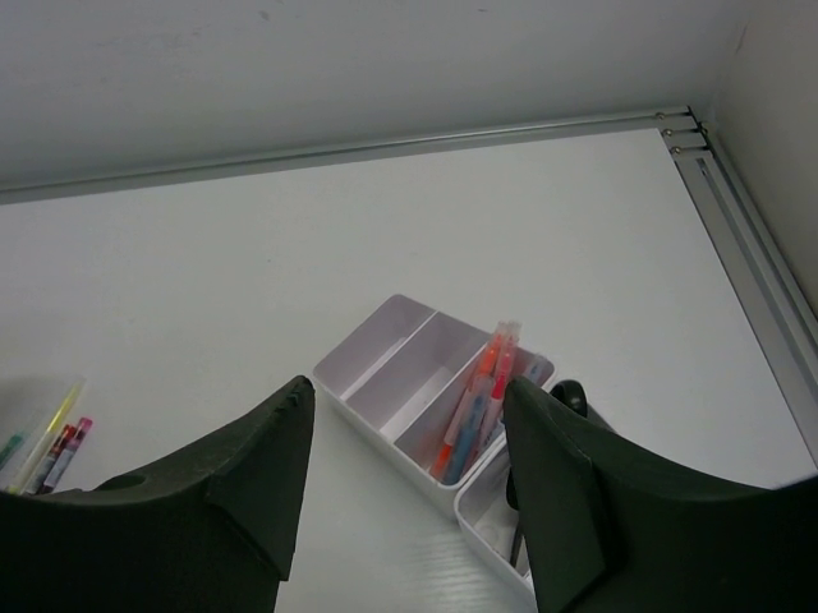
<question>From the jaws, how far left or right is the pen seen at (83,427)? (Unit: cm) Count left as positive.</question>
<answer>+28.3</answer>
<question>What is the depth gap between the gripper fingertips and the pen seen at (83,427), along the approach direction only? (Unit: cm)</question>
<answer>13.1</answer>
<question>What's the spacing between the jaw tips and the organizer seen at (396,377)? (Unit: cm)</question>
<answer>22.2</answer>
